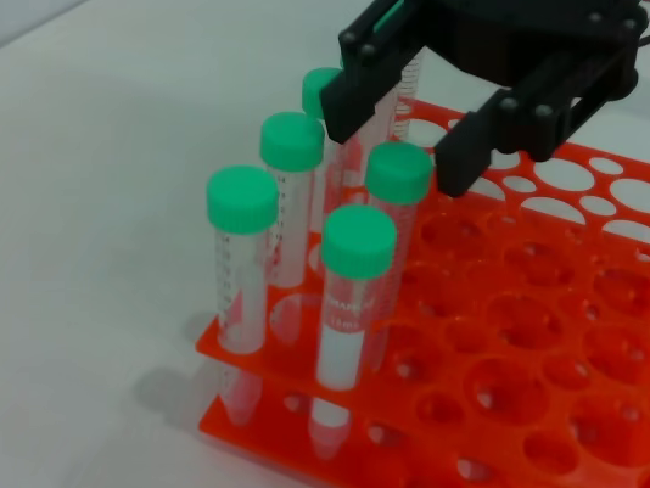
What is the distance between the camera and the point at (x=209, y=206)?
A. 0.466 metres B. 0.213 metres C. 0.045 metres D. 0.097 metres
B. 0.213 metres
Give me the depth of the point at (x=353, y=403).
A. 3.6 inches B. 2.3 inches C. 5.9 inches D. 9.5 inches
D. 9.5 inches
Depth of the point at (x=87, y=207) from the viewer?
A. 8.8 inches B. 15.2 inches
B. 15.2 inches
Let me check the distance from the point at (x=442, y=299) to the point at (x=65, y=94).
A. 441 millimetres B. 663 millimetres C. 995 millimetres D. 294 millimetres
D. 294 millimetres
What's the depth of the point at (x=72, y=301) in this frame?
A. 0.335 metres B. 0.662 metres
A. 0.335 metres
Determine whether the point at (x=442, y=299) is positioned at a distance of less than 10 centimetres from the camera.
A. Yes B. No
B. No
